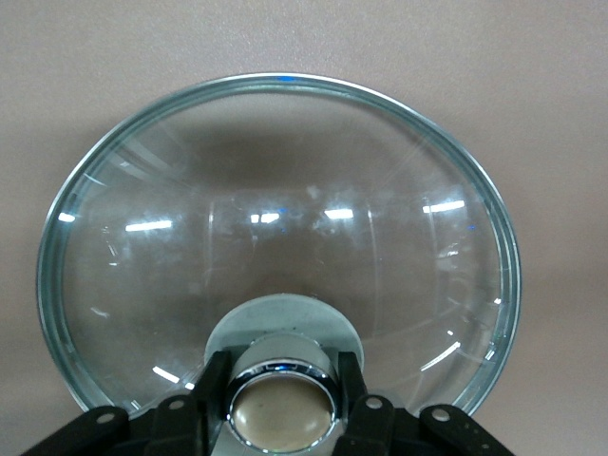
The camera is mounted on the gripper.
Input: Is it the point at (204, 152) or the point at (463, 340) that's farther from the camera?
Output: The point at (463, 340)
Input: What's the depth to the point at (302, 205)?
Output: 179 millimeters
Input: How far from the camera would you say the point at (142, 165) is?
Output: 166 millimeters
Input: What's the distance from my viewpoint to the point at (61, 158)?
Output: 161 millimeters
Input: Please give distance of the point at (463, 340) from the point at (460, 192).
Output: 91 millimeters
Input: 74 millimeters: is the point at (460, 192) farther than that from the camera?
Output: Yes
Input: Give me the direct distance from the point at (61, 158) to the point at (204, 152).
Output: 63 millimeters
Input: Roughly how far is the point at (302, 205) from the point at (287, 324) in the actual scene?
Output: 56 millimeters
